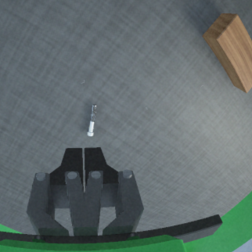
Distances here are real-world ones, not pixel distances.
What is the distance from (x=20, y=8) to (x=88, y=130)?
0.14 meters

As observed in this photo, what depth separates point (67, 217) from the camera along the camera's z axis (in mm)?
282

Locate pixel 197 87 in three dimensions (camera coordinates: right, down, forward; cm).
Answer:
(8.2, -4.2, 20.4)

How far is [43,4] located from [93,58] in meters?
0.07

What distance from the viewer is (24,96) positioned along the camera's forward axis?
0.17 metres

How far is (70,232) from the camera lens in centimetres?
31.0

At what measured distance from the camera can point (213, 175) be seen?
0.964 feet

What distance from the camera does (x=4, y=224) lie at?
0.906ft

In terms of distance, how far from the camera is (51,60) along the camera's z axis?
159 mm

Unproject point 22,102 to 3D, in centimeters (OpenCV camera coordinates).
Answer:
(-10.5, -2.5, 17.2)

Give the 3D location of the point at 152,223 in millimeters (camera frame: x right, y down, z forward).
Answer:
(59, 185, 334)

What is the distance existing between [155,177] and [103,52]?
18.3cm

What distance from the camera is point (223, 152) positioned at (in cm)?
26.9

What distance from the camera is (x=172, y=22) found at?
0.537 feet

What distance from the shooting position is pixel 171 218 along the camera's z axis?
1.111ft
